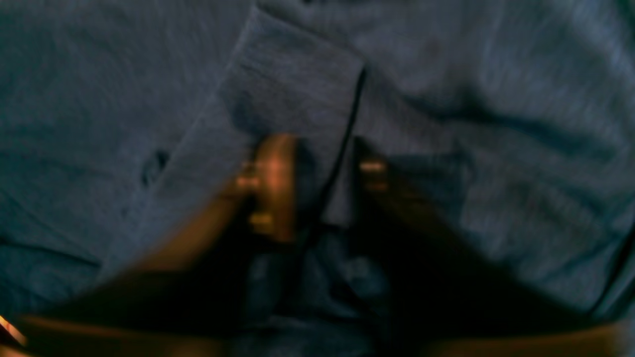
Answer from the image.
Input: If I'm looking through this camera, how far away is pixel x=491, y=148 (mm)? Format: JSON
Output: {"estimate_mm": 93}
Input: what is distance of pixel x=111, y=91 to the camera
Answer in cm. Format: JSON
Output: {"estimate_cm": 13.3}
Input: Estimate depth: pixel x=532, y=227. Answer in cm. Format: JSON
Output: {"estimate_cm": 9.3}
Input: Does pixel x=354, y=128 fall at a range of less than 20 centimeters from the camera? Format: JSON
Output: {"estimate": true}
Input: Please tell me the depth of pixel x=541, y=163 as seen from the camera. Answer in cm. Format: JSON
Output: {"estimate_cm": 9.0}
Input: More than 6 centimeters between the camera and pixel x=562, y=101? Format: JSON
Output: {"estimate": true}
